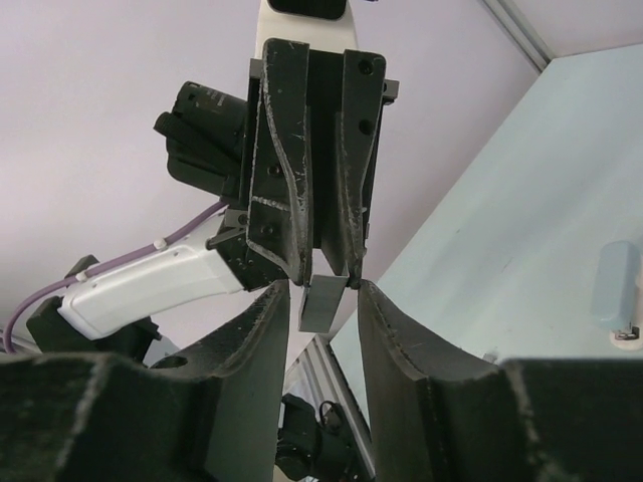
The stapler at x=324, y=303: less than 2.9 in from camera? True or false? False
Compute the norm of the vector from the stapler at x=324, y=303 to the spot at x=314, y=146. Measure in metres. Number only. 0.077
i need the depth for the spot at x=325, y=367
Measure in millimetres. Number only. 768
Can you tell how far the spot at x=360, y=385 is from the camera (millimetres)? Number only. 661
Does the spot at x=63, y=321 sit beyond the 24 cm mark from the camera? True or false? True
